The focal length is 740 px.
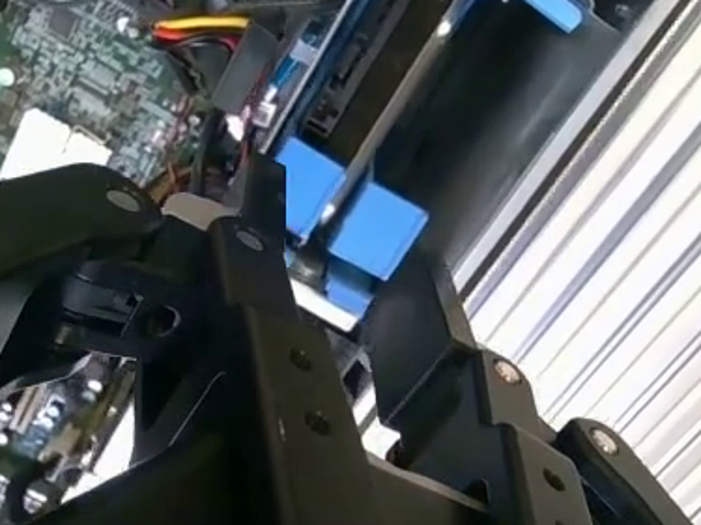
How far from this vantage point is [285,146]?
0.219m

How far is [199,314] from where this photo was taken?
10.3 cm

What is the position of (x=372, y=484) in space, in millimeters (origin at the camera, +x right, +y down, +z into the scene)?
(2, 23, 77)

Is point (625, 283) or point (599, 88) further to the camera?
point (625, 283)

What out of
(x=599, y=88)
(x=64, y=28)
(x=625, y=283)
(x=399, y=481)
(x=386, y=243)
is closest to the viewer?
(x=399, y=481)

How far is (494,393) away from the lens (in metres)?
0.112

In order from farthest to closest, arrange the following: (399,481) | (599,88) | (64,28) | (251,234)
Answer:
(64,28)
(599,88)
(251,234)
(399,481)

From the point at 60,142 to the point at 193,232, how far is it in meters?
0.271

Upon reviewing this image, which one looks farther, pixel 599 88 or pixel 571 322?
pixel 571 322

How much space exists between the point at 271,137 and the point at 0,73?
18.6 cm

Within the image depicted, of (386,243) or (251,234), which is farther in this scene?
(386,243)

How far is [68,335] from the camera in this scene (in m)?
0.098

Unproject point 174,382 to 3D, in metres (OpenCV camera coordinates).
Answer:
(-0.025, 0.017, 0.105)

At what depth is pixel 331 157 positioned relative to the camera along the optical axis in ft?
0.731

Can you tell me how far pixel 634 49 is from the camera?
197mm

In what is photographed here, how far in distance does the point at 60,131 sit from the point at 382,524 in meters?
0.324

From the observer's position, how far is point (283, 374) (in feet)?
0.279

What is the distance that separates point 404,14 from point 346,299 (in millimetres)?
87

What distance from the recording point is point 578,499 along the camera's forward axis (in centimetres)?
9.3

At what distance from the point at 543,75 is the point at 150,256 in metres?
0.190

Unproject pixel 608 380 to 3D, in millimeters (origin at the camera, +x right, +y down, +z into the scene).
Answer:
(148, 68, 432)

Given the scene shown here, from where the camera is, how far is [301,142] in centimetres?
21.8

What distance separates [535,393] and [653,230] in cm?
11.3
